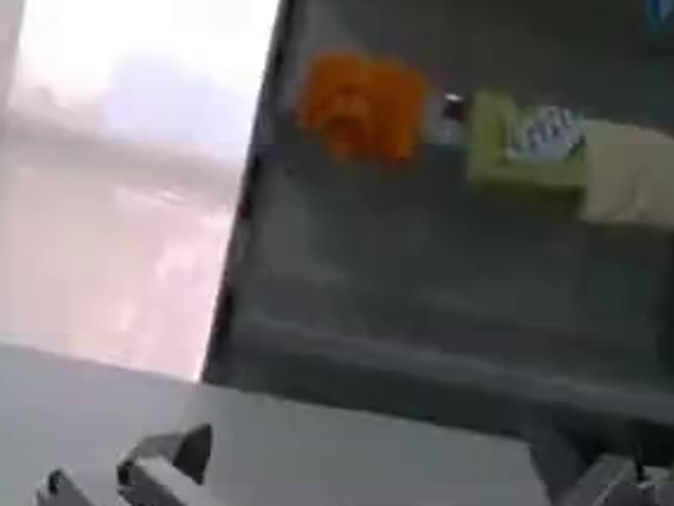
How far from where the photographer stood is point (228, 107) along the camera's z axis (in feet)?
5.58

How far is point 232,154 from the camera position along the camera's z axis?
170.7 cm

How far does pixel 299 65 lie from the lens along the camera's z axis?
149.8 centimetres

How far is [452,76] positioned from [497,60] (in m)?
0.10

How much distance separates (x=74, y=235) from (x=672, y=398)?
4.125ft

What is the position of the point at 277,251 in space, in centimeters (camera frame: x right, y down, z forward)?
(-11.9, -0.3, 155.9)

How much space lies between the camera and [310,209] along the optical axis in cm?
155.6

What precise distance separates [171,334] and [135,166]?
0.38 m

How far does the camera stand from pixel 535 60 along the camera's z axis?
62.69 inches

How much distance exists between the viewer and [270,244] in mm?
1556

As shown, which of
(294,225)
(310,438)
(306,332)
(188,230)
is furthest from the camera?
(188,230)

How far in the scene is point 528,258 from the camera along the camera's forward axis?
161.6 cm

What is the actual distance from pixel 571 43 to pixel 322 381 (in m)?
0.85

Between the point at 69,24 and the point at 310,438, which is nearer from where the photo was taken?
the point at 310,438

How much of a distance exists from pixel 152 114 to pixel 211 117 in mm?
130

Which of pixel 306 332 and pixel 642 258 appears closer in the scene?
pixel 306 332

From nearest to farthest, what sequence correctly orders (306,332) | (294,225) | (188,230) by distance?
(306,332)
(294,225)
(188,230)

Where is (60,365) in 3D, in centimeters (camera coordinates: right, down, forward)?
(-22.4, 9.1, 62.6)

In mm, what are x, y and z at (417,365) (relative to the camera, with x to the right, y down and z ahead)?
(125, 175, 1225)

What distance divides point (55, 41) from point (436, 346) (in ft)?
3.50

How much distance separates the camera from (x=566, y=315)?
164.3 centimetres

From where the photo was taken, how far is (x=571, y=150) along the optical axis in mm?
1215
